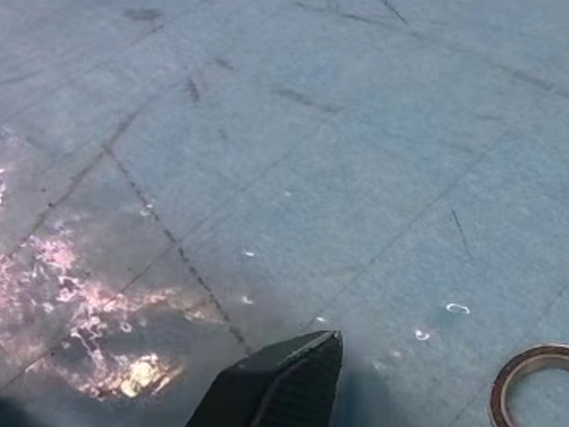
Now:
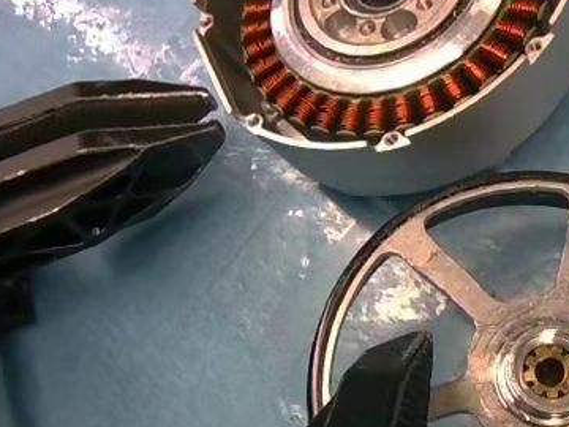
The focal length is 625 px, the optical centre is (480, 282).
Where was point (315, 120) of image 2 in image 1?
out of view
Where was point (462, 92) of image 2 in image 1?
out of view
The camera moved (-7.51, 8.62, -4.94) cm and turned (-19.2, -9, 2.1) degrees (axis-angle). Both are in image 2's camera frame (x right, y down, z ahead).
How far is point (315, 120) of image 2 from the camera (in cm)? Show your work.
Match in image 1: out of view, so can't triangulate
Estimated depth ≈ 14.5 cm
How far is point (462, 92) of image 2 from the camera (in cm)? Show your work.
Match in image 1: out of view, so can't triangulate
Estimated depth ≈ 13.7 cm
